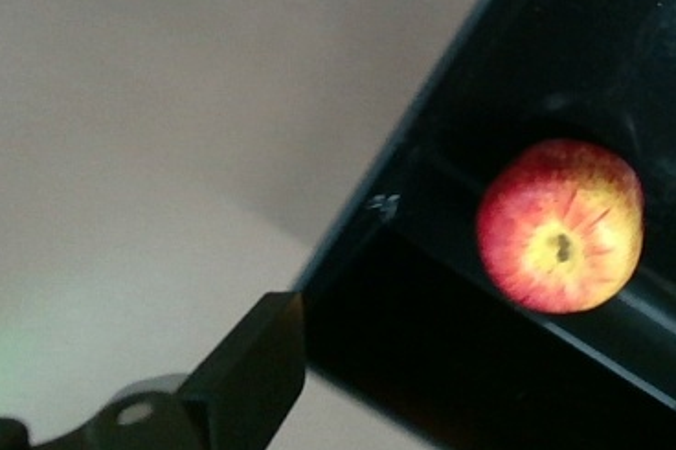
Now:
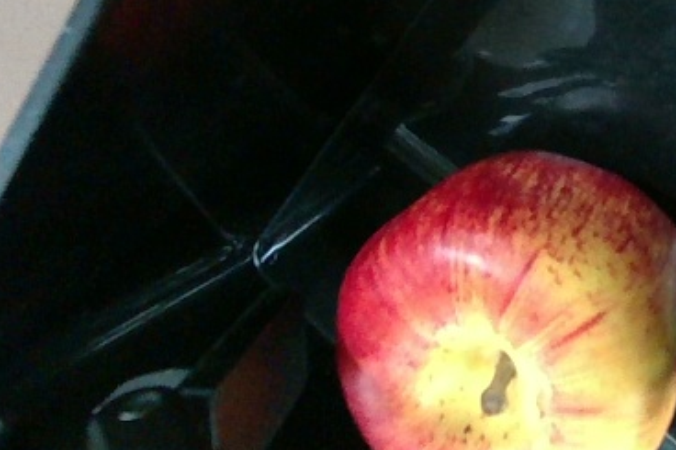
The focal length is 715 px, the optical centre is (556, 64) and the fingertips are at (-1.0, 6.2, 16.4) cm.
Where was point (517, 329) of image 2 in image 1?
[572, 222]
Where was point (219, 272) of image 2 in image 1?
[375, 228]
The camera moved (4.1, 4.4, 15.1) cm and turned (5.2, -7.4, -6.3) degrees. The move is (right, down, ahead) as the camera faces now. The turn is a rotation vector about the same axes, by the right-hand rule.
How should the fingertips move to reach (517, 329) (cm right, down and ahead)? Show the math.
Match in image 1: (572, 222)
Lens distortion: small
Corrected for the turn = (572, 222) rotated by (-5.2, 7.4, 6.3) degrees = (645, 300)
Disparity in x = 645 − 517 = 128 px
Pixels from centre = 645 − 556 = 89 px
Depth = (focal length × move right − pixels from centre × move ahead) ÷ disparity = (715 × 4.1 − 89 × 15.1) ÷ 128 = (2931.5 − 1343.9) ÷ 128 = 1587.6 ÷ 128 = 12.4 cm
Right of the camera = (x − centre x) × depth ÷ focal length = (517 − 556) × 12.4 ÷ 715 = -0.7 cm
Down from the camera = (y − centre y) × depth ÷ focal length = (329 − 64) × 12.4 ÷ 715 = 4.6 cm
Offset = (right, down, depth) − fingertips = (-0.7, 4.6, 12.4) − (-1.0, 6.2, 16.4) = (0.3, -1.6, -4.0) cm
Between the fingers? no
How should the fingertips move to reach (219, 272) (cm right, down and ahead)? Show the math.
Match in image 1: (375, 228)
Lens distortion: small
Corrected for the turn = (375, 228) rotated by (-5.2, 7.4, 6.3) degrees = (447, 277)
Disparity in x = 447 − 219 = 228 px
Pixels from centre = 447 − 556 = -109 px
Depth = (focal length × move right − pixels from centre × move ahead) ÷ disparity = (715 × 4.1 − (-109) × 15.1) ÷ 228 = (2931.5 − (-1645.9)) ÷ 228 = 4577.4 ÷ 228 = 20.1 cm
Right of the camera = (x − centre x) × depth ÷ focal length = (219 − 556) × 20.1 ÷ 715 = -9.5 cm
Down from the camera = (y − centre y) × depth ÷ focal length = (272 − 64) × 20.1 ÷ 715 = 5.8 cm
Offset = (right, down, depth) − fingertips = (-9.5, 5.8, 20.1) − (-1.0, 6.2, 16.4) = (-8.5, -0.4, 3.7) cm
Between the fingers? no
